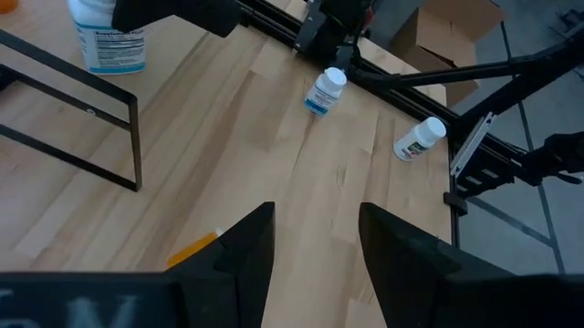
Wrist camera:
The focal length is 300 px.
Suppose the round white cap at x=335, y=78 were carried across to the other side of the gripper. Would the gripper then be to the right of it, as the camera sees it?
1) no 2) yes
2
If you cut the picture in two and binned the half without the white bottle at x=112, y=48, which half, right or left, did you bin?
1) right 2) left
1
Which side of the gripper, right or left, faces away from the white bottle at x=112, y=48 in the camera image?
1) right 2) left
1
